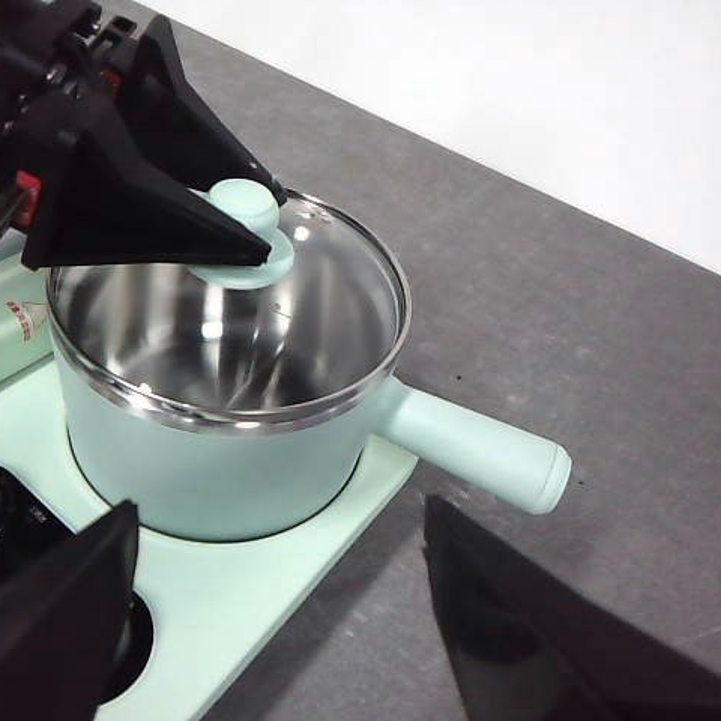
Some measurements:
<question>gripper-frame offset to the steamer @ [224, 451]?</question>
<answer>22 mm to the left, then 53 mm down, then 122 mm forward.</answer>
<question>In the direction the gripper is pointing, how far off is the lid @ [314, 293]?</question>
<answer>209 mm.</answer>
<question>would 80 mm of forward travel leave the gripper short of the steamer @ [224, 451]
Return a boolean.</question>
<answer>True</answer>
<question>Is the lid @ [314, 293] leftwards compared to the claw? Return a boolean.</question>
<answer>False</answer>
